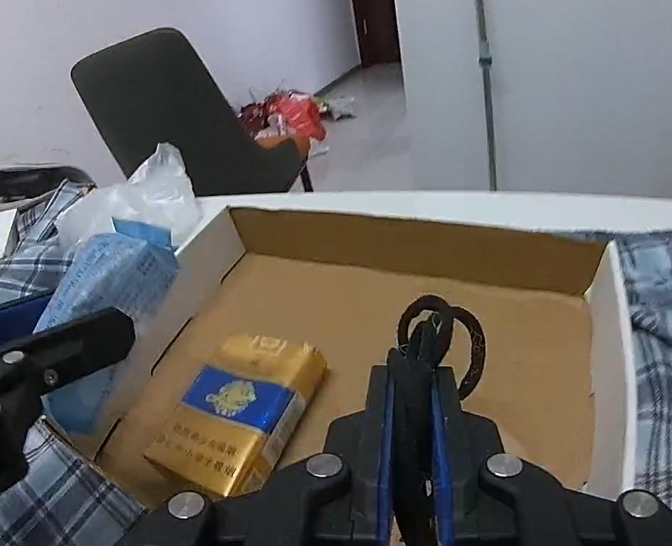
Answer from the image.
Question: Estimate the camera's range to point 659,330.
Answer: 185 millimetres

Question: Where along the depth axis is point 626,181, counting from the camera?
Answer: 1087 millimetres

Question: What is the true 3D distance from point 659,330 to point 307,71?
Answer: 3292 millimetres

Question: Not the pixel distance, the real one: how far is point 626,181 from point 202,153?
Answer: 1157 millimetres

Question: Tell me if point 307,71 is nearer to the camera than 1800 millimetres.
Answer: No

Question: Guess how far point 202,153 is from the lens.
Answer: 918 millimetres

